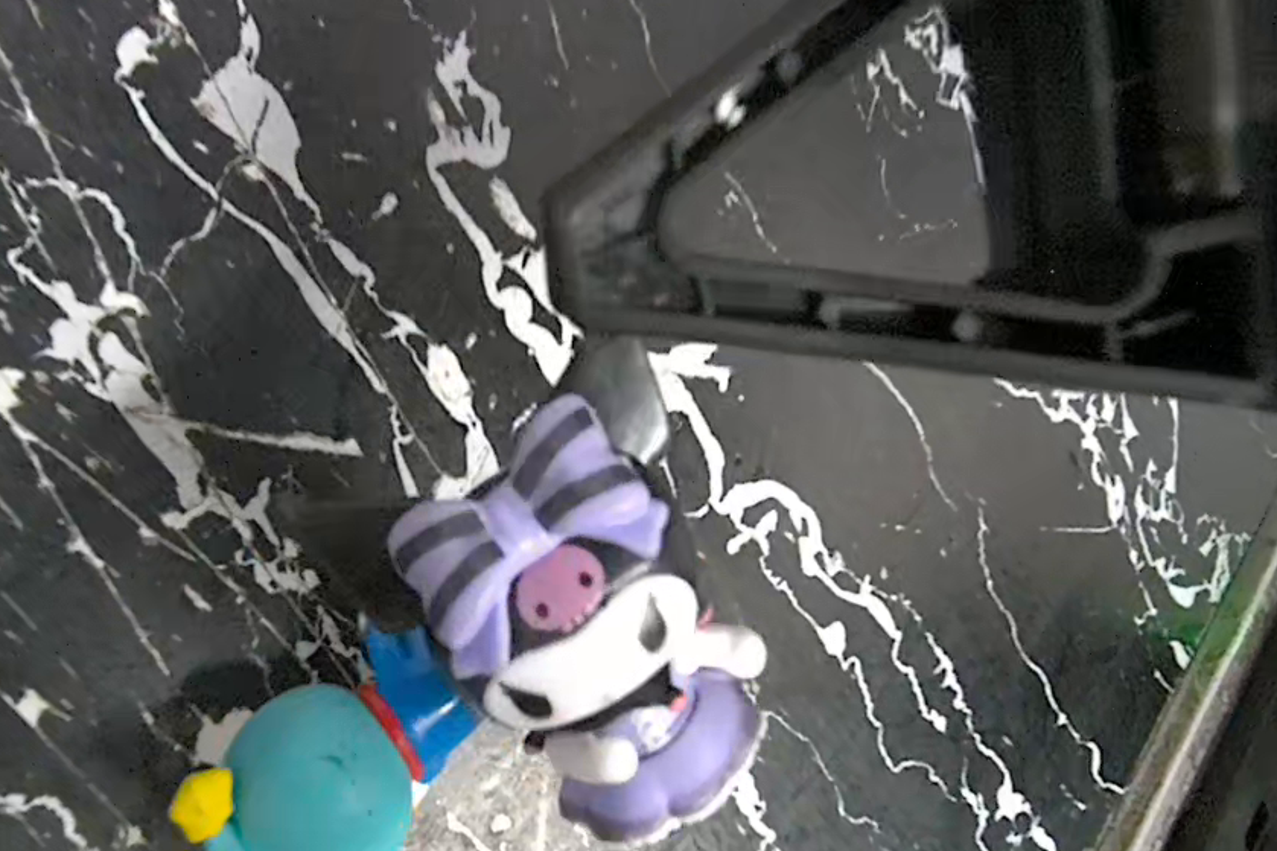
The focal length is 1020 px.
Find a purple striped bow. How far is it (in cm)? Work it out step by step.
Pixel: (568, 492)
Edge pixels: (425, 607), (626, 460)
Size in pixels = √((626 - 425)² + (607 - 460)²) = 249 px
Physical size ≈ 3.0 cm
Depth = focal length × physical size / size in pixels = 1020 × 3.0 / 249 = 12.3 cm
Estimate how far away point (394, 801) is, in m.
0.151
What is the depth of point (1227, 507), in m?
0.313
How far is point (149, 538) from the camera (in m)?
0.163
